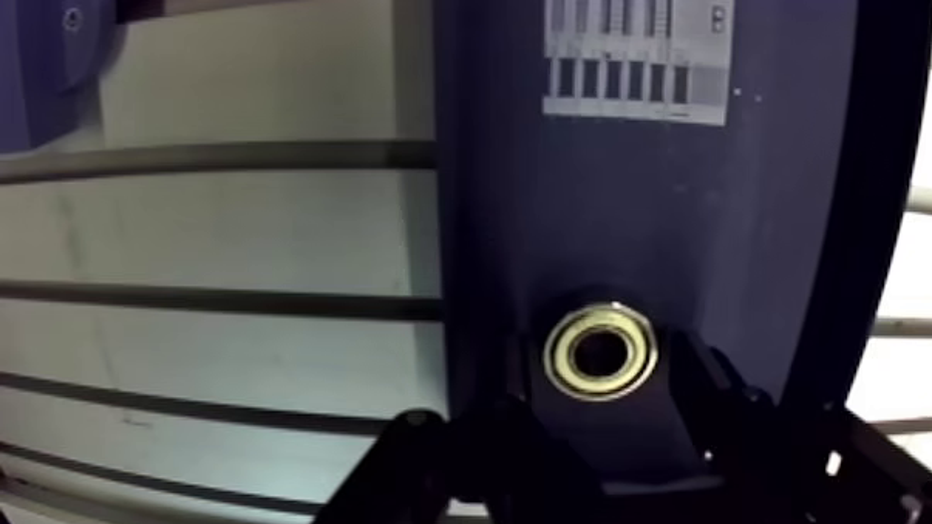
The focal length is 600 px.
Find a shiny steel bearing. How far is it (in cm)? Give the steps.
Pixel: (568, 354)
Edge pixels: (546, 352), (656, 352)
Size in the image = 656 - 546 = 110 px
Physical size ~ 3.3 cm
Depth = focal length * physical size / size in the image = 600 * 3.3 / 110 = 18.0 cm
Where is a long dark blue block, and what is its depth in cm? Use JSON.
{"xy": [665, 201], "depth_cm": 16.1}
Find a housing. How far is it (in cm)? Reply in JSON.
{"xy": [40, 71], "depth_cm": 13.0}
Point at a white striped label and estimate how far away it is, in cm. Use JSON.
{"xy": [634, 64], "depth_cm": 14.3}
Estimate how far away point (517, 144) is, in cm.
15.4
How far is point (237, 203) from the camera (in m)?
0.171
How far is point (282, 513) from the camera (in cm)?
23.7
